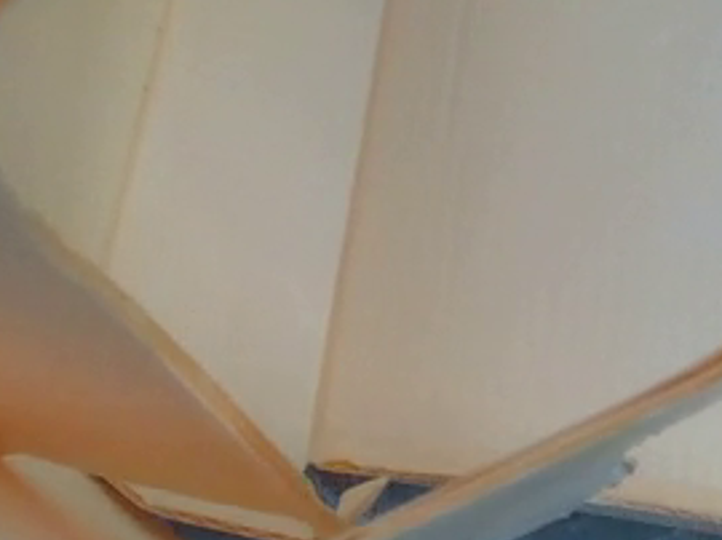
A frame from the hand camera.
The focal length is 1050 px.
In this image, the depth of the point at <546, 25> is roughly nineteen centimetres.
The image puts the point at <557, 20> at a depth of nineteen centimetres.
From the viewpoint of this photo, the point at <121, 257> is sixteen centimetres away.
From the viewpoint of this photo, the point at <584, 290> is eighteen centimetres away.
